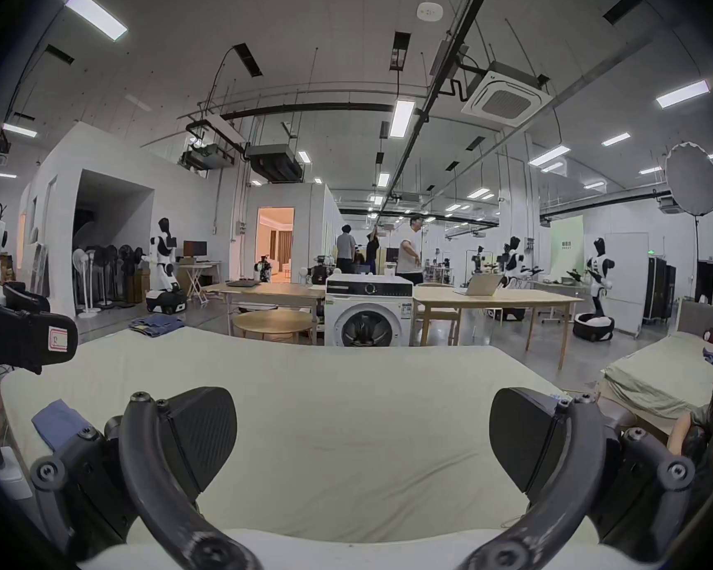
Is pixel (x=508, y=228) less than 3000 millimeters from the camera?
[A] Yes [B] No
[B]
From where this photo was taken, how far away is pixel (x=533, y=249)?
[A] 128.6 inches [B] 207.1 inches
[B]
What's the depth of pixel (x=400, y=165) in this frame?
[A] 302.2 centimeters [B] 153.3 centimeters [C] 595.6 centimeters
[C]
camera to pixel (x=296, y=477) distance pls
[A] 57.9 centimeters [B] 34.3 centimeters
[B]
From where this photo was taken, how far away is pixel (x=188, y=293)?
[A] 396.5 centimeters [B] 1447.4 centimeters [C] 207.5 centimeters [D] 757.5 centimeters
[A]
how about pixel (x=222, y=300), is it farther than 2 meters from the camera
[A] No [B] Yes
[B]
